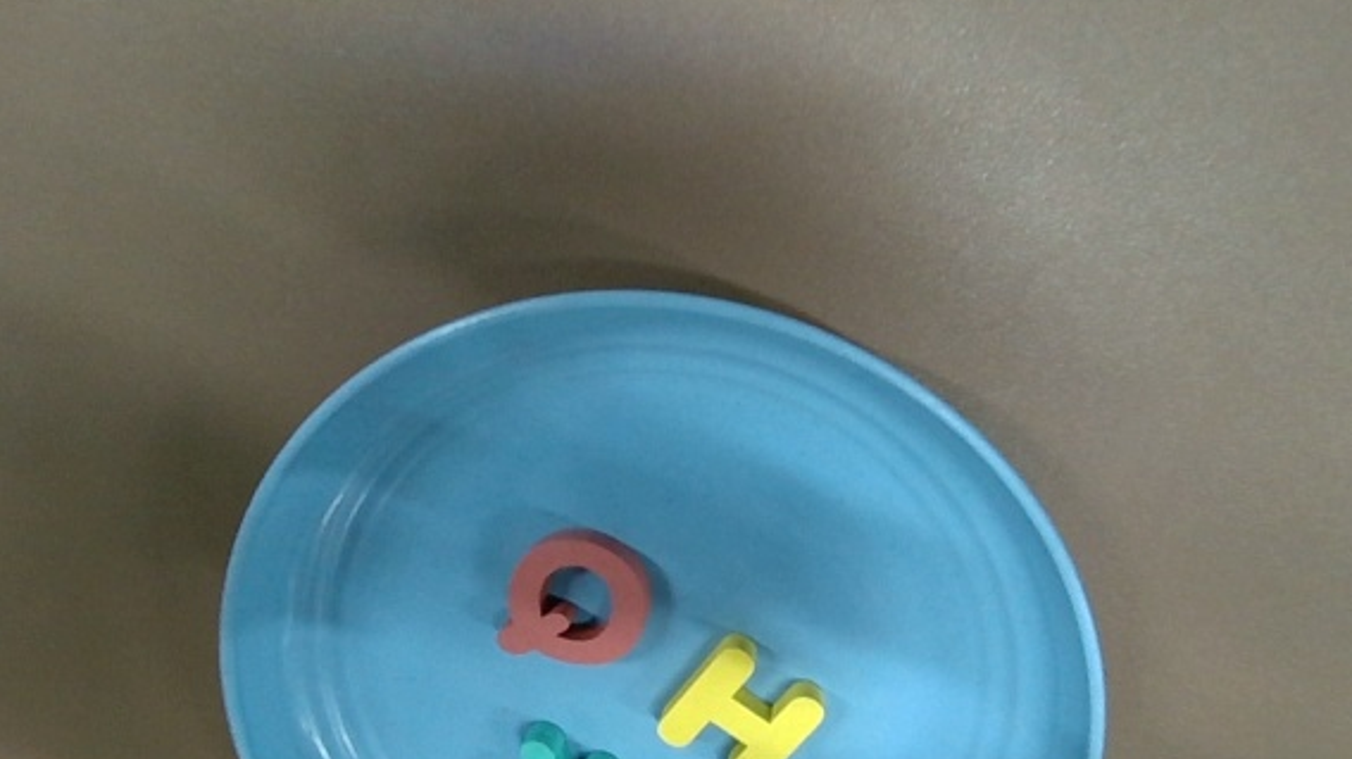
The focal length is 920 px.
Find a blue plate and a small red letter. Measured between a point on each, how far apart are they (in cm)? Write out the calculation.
Blue plate: at (812, 507), depth ≈ 20.3 cm
Small red letter: at (543, 622), depth ≈ 21.3 cm
Gap in the image plane ≈ 6.6 cm
Depth gap = 21.3 - 20.3 = 1.0 cm
Straight-line distance = √(gap in the image plane² + depth gap²) = √(6.6² + 1.0²) = 6.7 cm
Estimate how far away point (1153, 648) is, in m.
0.21
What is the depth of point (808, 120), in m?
0.18
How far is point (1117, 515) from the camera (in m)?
0.20
